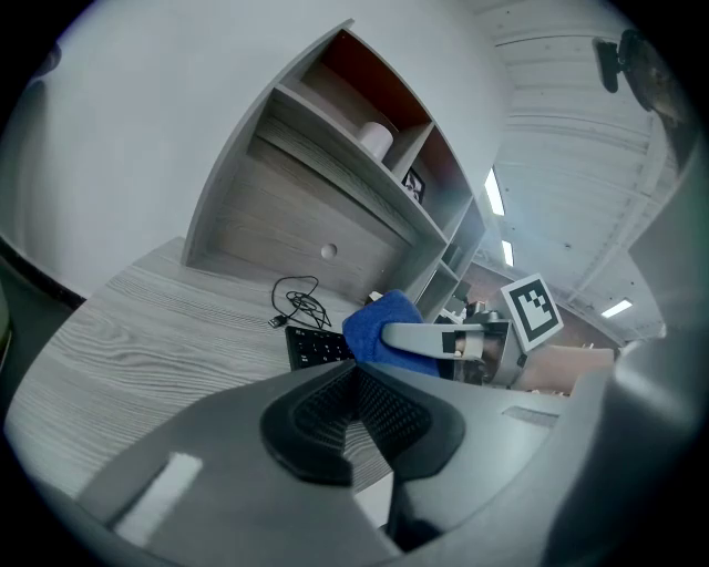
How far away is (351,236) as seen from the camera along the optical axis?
1.647ft

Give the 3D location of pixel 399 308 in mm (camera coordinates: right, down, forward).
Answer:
(56, 33, 199)

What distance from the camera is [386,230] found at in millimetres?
549

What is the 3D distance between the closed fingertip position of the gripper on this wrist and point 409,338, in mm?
68

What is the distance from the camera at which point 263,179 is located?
32.1 cm

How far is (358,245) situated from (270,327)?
37.9 centimetres

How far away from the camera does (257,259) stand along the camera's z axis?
1.295 feet

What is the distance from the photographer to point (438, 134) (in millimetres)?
333

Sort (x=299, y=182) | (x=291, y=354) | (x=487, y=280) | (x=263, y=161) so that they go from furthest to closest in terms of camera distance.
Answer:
(x=487, y=280) → (x=299, y=182) → (x=263, y=161) → (x=291, y=354)

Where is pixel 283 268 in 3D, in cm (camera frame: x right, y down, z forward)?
(-19.7, -3.5, 44.1)

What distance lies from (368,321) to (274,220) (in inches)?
13.61

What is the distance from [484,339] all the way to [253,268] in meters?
0.45

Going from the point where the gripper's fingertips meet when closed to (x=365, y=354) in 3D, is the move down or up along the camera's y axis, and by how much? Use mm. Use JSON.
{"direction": "down", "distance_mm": 24}

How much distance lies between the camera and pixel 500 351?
0.11 meters

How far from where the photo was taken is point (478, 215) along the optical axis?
0.58 m

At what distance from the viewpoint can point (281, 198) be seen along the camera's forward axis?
0.36 metres

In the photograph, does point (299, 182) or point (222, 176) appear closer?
point (222, 176)

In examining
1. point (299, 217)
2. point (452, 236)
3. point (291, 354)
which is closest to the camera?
point (291, 354)

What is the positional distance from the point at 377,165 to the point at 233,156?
0.27 meters

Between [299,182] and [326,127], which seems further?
[299,182]

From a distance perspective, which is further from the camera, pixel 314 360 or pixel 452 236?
pixel 452 236

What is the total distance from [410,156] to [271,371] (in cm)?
48.0

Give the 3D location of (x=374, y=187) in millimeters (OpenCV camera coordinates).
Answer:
(58, -257, 419)

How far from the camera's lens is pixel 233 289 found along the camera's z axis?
0.822ft

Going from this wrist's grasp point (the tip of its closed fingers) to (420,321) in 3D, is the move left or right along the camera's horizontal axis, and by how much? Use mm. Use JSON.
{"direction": "right", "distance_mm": 71}

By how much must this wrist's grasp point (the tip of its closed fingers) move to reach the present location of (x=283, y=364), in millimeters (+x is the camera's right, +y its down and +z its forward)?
(-92, 46, 66)

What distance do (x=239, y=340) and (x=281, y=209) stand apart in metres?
0.32
